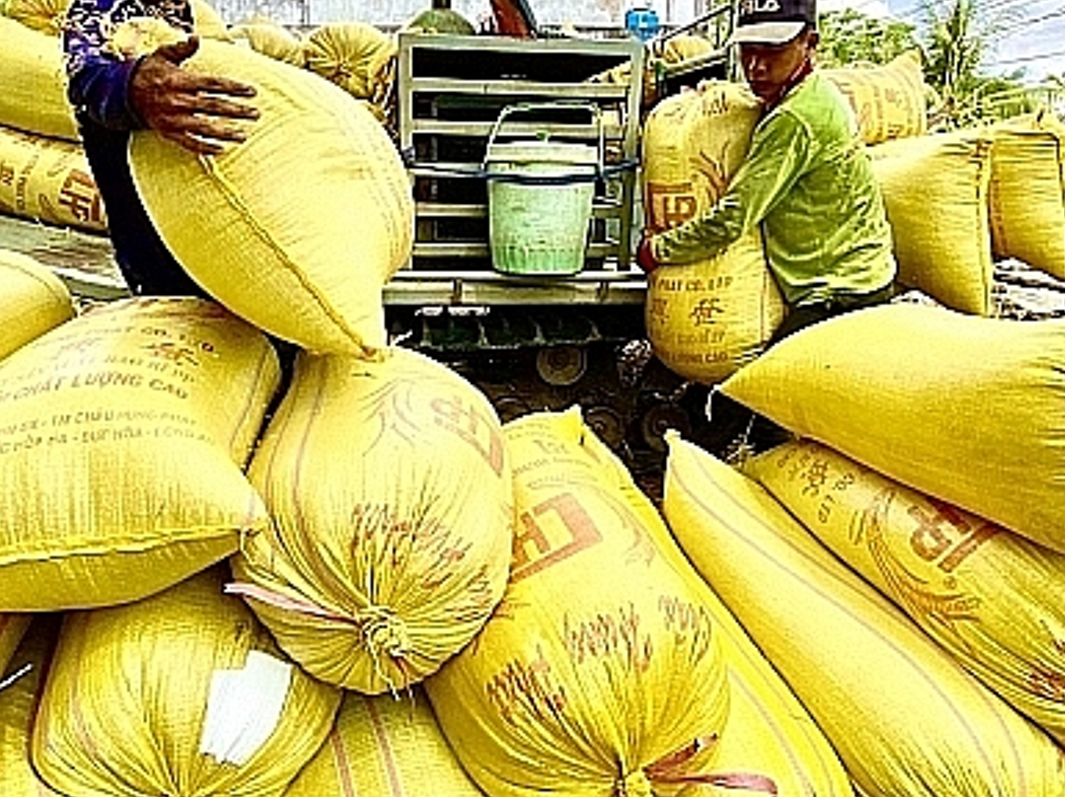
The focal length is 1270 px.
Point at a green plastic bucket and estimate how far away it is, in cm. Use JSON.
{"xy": [540, 203], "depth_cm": 379.6}
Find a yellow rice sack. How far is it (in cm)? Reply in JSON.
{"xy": [1049, 427], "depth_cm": 216.2}
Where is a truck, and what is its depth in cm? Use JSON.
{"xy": [452, 233], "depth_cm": 415.3}
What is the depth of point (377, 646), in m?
1.965
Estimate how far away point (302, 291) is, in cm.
219.6
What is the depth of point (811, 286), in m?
3.593
